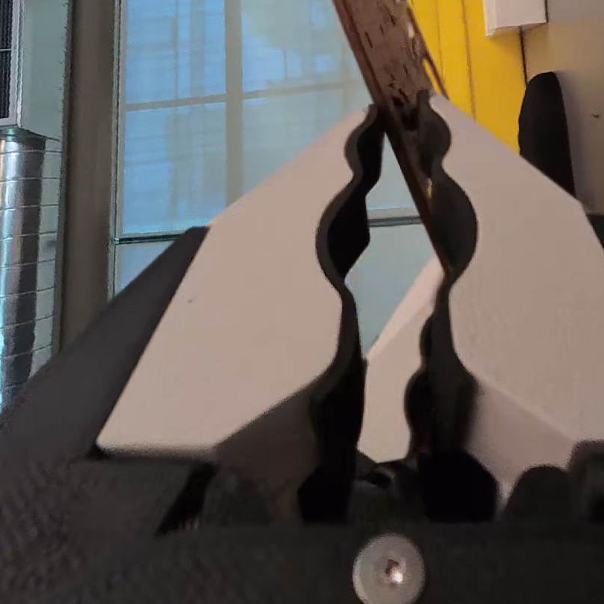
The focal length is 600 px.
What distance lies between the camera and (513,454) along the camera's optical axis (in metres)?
0.07

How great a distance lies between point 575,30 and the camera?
258 millimetres

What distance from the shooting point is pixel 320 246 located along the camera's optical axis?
0.304 feet

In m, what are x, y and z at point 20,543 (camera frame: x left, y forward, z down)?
(0.025, 0.068, 0.021)

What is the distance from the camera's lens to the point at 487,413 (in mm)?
71

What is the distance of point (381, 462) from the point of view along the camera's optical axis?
255 mm

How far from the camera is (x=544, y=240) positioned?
0.284 ft

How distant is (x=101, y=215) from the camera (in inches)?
136.02

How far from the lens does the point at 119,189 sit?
352.3 cm

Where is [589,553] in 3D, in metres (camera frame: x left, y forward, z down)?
(-0.025, 0.055, 0.021)

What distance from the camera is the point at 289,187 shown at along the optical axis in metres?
0.10
